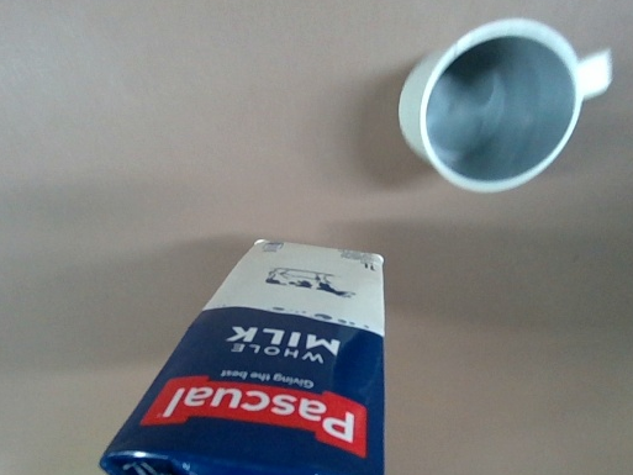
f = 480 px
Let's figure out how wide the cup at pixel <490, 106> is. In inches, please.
3.2 in

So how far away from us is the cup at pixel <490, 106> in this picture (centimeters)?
33.2 cm

